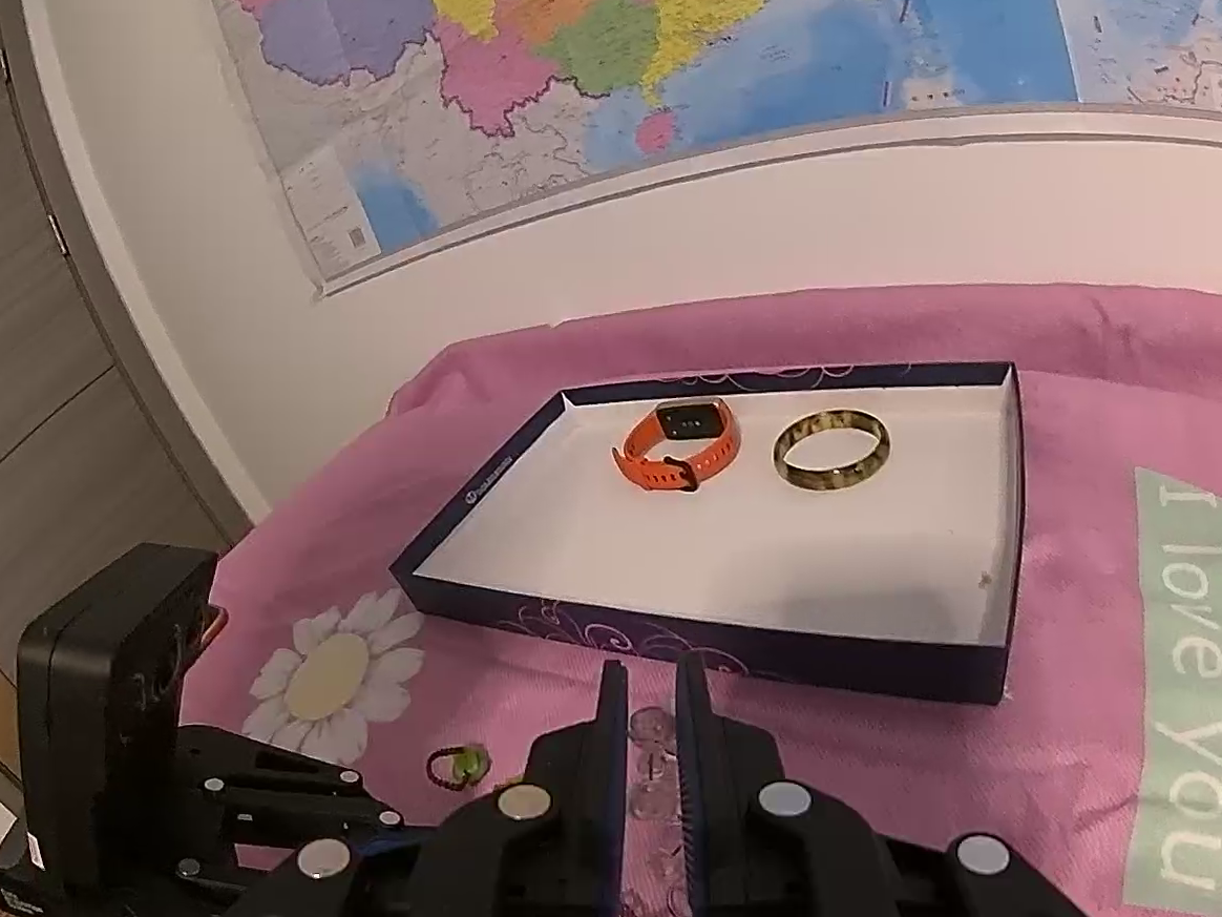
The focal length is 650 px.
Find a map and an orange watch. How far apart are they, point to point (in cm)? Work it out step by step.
Map: pixel (476, 3), depth ~ 36.7 cm
Orange watch: pixel (692, 421), depth ~ 38.1 cm
Difference across the image ~ 37.6 cm
Depth difference = 38.1 - 36.7 = 1.4 cm
Distance = sqrt(difference across the image**2 + depth difference**2) = sqrt(37.6**2 + 1.4**2) = 37.6 cm
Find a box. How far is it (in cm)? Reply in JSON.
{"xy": [879, 587], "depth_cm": 25.2}
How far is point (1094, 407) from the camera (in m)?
0.270
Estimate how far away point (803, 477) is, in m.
0.312
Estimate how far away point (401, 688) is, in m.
0.300
